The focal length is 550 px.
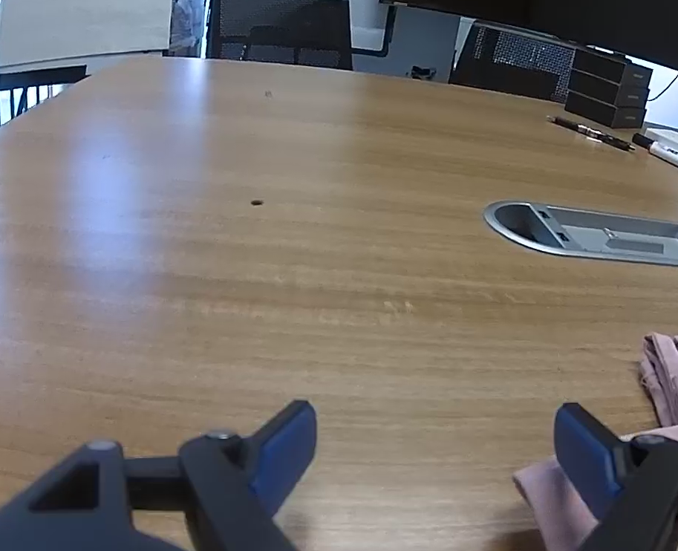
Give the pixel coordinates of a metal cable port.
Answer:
[617,239]

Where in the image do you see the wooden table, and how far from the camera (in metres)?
(216,276), 0.254 metres

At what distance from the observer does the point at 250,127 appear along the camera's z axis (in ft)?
1.523

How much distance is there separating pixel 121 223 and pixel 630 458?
0.904 ft

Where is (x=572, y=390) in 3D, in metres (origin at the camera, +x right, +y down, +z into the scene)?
(0.092, 0.047, 0.202)

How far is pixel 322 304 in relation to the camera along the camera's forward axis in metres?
0.243

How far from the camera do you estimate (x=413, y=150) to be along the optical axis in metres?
0.456

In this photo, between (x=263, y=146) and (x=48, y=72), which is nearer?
(x=263, y=146)

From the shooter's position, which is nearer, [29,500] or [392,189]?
[29,500]

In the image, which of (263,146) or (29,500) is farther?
(263,146)

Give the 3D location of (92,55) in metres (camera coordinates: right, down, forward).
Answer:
(-0.661, -0.554, 1.243)

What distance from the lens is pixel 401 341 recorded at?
0.735 feet

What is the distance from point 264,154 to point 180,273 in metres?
0.179

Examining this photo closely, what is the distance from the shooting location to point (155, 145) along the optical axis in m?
0.408

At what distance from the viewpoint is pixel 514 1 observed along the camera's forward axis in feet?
4.260

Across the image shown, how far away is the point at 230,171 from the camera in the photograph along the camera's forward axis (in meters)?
0.371

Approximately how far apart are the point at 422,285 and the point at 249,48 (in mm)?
1267

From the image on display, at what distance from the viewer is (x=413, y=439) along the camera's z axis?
0.176 metres

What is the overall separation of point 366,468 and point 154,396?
0.078 m
